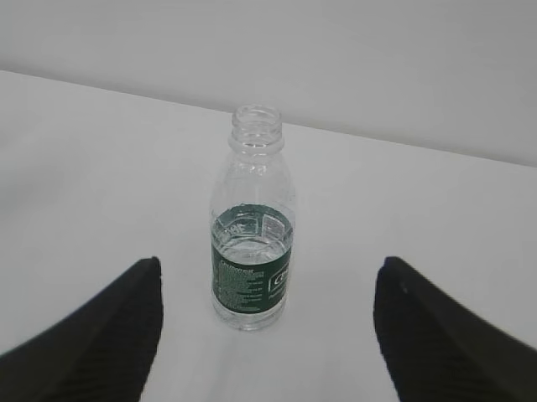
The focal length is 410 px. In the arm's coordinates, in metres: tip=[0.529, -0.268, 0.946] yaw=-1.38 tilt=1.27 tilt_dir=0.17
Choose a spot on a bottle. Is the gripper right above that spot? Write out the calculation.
Bottle: pixel (252, 260)
Going straight down, the gripper lands: below the image
Gap right in the image ≈ 0.004 m
Gap up in the image ≈ 0.097 m
Image right, in the arm's axes = (cos(yaw), sin(yaw)) = (cos(-1.38), sin(-1.38)) = (0.190, -0.982)
Image up, in the arm's axes = (-sin(yaw), cos(yaw)) = (0.982, 0.190)
Move = gap right × image right + gap up × image up = 0.004 × (0.190, -0.982) + 0.097 × (0.982, 0.190) = (0.096, 0.015) m
Goal = tip + move = (0.529, -0.268) + (0.096, 0.015) = (0.625, -0.253) m
Distance to move = √(0.096² + 0.015²) = 0.097 m
Lined up (within 0.02 m)? 0.097 ≥ 0.02, so no
